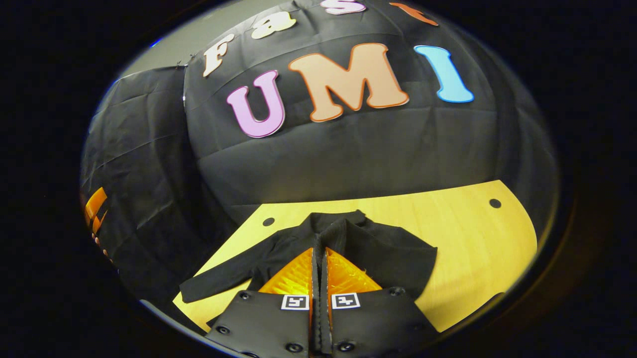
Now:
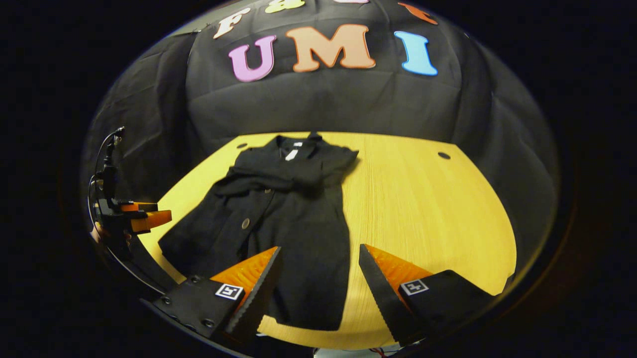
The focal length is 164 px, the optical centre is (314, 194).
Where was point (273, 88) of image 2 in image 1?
[291, 145]
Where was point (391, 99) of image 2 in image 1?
[435, 143]
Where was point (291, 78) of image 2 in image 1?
[310, 130]
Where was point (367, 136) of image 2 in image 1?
[413, 198]
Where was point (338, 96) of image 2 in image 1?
[374, 150]
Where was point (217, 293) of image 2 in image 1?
on the gripper
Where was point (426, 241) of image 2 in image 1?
out of view
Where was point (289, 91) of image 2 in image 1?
[312, 148]
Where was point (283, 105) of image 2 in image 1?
[308, 166]
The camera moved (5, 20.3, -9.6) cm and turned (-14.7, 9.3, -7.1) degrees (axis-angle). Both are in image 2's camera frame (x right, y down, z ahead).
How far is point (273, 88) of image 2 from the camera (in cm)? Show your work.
In image 1: (291, 145)
Lens distortion: too large to triangulate
Depth by eye ≈ 62.5 cm
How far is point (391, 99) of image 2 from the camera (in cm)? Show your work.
In image 1: (435, 143)
Lens distortion: too large to triangulate
Depth by eye ≈ 54.7 cm
